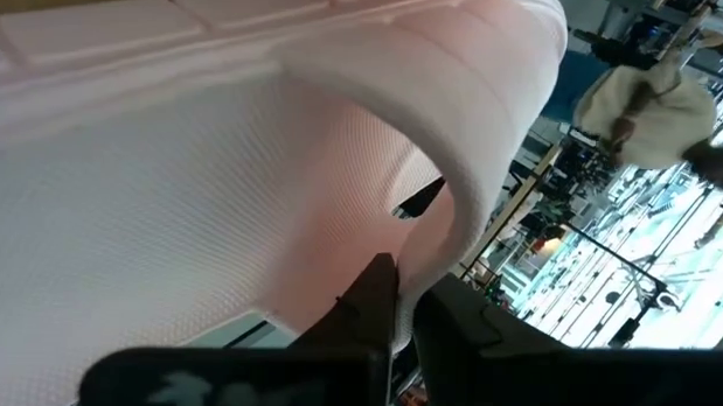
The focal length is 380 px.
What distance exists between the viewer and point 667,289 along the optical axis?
2.638 metres

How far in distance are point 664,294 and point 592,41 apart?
2254 millimetres

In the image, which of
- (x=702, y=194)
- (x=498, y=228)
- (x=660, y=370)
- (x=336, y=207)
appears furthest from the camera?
(x=702, y=194)

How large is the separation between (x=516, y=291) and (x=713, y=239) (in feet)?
5.219

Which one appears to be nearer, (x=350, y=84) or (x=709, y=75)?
(x=350, y=84)

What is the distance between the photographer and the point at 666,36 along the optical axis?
9.973ft

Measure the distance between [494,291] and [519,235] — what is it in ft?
1.395

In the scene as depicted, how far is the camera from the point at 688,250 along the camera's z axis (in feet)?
9.274

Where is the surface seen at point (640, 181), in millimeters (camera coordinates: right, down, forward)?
(2381, -184, 3182)

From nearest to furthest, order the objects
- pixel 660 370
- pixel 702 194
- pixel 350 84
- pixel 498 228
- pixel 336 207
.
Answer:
pixel 660 370
pixel 350 84
pixel 336 207
pixel 498 228
pixel 702 194

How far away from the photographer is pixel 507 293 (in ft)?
8.922

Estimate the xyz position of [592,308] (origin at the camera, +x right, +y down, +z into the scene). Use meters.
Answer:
(1.689, 0.772, 2.728)

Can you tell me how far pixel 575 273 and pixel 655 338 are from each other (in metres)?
0.639

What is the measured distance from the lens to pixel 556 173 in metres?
2.702

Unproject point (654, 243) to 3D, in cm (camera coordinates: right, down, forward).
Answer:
(228.3, 31.4, 290.1)

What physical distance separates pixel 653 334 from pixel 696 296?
0.439 m

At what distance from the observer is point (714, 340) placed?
8.265ft

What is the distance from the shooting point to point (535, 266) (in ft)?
8.912

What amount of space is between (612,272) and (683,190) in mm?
1056

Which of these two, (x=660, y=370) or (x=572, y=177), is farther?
(x=572, y=177)

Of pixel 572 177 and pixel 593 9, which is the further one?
pixel 593 9

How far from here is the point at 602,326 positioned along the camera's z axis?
2.678 meters

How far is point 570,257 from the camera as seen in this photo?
289.9 cm
